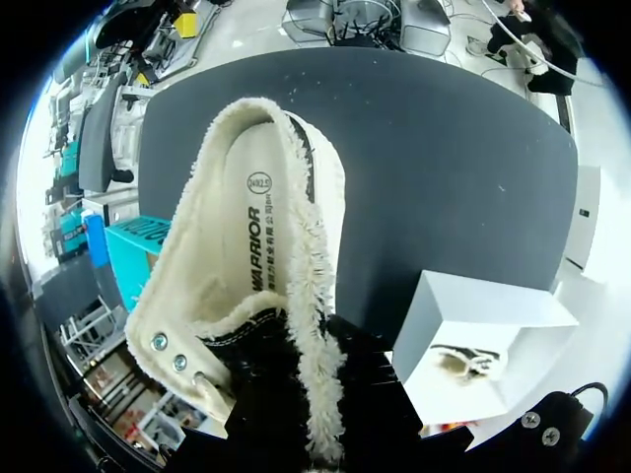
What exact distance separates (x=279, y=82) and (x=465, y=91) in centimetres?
32.9

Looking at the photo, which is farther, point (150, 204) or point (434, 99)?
point (150, 204)

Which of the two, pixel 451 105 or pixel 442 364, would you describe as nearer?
pixel 451 105

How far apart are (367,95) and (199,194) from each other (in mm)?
305

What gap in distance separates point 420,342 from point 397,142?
29.9 cm

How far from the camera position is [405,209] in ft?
1.005

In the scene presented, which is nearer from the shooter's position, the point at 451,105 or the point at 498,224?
the point at 451,105

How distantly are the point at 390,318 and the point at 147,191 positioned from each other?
0.732m

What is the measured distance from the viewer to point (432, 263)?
31.8 cm

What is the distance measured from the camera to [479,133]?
0.764 feet

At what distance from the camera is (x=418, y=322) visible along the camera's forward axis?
0.285 meters

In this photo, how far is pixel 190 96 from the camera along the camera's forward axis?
33.5cm

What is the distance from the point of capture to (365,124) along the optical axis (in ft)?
0.928

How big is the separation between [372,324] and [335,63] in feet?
1.610

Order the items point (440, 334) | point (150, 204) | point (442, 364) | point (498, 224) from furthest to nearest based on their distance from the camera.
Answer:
point (150, 204) > point (442, 364) > point (498, 224) > point (440, 334)

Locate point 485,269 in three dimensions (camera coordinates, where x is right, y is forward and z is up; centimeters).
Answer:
(29.9, 29.2, -4.9)

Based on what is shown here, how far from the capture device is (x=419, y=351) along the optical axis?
241 millimetres

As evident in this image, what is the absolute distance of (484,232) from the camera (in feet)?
0.908

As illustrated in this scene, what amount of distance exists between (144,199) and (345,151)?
2.013 ft

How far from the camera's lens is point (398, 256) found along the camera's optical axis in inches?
13.04

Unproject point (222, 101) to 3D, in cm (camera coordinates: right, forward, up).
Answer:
(-20.5, 32.4, 29.1)

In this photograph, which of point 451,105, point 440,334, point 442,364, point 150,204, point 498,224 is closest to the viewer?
point 440,334

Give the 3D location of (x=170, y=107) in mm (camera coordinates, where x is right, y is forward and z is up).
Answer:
(-406, 358, 361)
